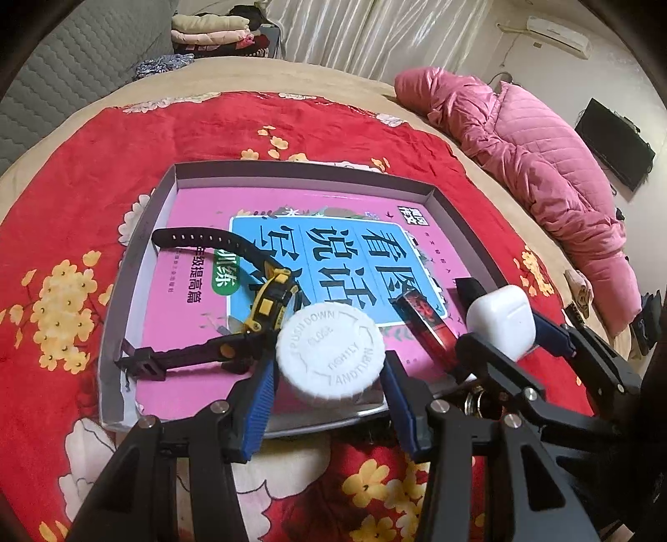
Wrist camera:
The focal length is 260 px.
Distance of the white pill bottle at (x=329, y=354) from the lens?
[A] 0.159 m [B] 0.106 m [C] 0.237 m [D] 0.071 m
B
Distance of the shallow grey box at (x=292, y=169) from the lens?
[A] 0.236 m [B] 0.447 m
A
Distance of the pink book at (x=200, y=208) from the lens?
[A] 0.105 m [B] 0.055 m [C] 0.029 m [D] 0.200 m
D
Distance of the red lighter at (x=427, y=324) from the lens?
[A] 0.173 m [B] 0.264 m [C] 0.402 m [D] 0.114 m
A
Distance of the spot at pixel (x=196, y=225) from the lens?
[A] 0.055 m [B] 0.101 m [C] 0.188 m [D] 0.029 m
C
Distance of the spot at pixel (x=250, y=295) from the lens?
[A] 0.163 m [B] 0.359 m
A
